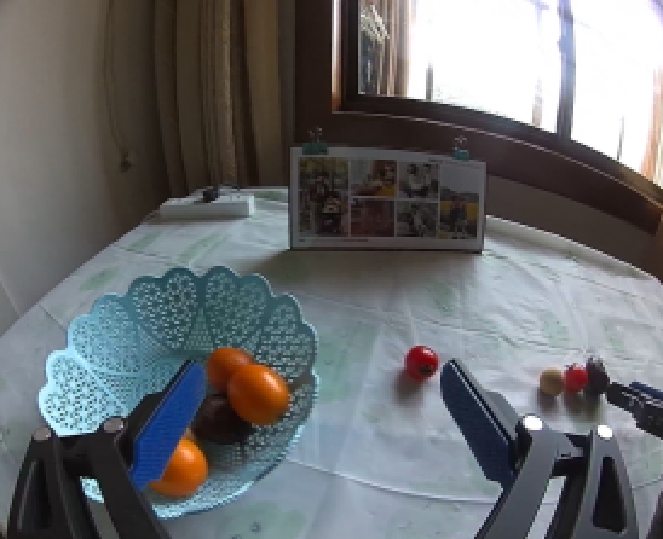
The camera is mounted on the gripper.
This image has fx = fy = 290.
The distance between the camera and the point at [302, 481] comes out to 150 mm.
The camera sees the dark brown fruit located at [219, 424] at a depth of 155 mm.
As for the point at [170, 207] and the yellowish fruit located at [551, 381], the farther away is the point at [170, 207].
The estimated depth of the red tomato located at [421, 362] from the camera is 214 mm.
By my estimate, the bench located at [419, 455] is 166 mm from the camera.
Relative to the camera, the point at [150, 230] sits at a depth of 454 mm.
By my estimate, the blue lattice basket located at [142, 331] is 225 mm from the camera.
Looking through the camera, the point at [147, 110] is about 643 mm away.
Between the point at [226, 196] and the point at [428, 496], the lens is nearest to the point at [428, 496].
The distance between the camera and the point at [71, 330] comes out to 168 mm.
